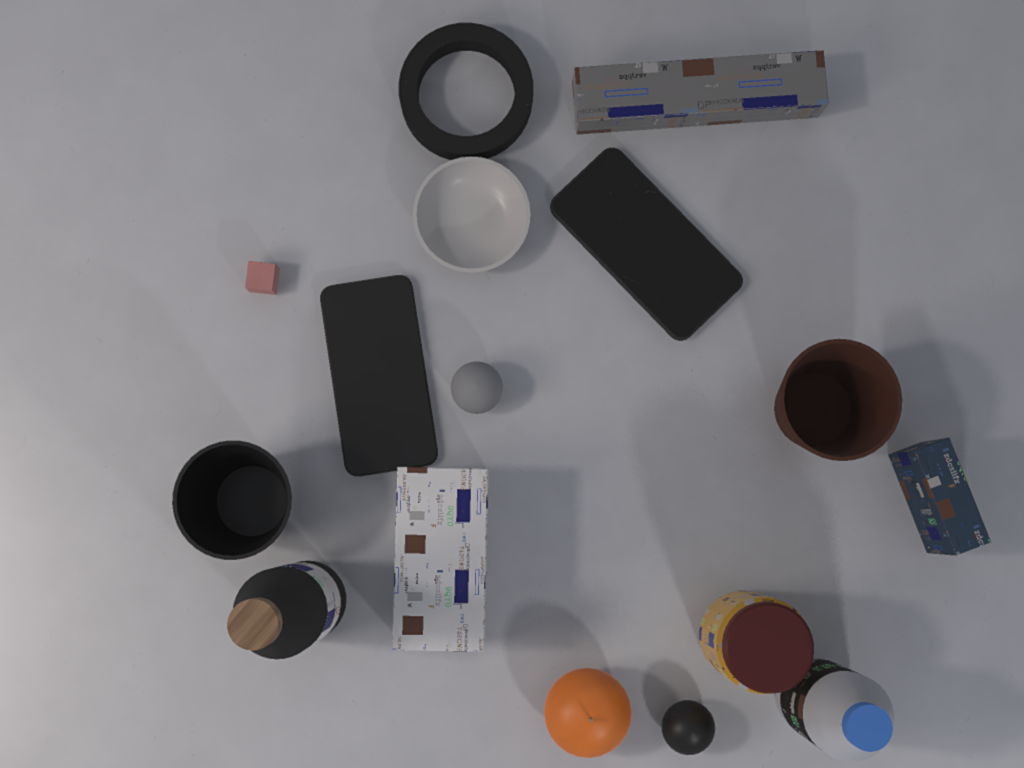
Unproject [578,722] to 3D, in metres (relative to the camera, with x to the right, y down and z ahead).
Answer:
(0.048, 0.242, 0.966)

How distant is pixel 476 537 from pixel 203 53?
1.458ft

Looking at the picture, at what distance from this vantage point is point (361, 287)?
1.045 metres

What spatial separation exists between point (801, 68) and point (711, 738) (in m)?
0.509

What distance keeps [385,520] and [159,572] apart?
0.176 metres

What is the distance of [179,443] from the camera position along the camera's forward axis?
1040mm

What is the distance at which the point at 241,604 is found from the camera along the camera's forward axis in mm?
801

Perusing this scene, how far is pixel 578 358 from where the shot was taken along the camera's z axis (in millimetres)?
1050

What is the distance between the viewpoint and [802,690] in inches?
37.52

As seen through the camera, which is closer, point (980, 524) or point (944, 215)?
point (980, 524)

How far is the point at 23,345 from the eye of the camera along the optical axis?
1046 mm

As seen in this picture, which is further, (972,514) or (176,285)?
(176,285)

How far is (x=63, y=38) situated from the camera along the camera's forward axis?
42.13 inches

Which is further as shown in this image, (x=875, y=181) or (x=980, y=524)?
(x=875, y=181)

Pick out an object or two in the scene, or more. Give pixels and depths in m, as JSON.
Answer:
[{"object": "ball", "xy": [688, 727], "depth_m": 0.985}, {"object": "bottle", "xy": [839, 711], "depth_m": 0.897}]

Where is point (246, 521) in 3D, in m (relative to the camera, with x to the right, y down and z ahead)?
(-0.202, 0.105, 1.031)

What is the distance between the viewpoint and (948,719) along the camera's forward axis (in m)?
1.026

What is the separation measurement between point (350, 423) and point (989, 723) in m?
0.537
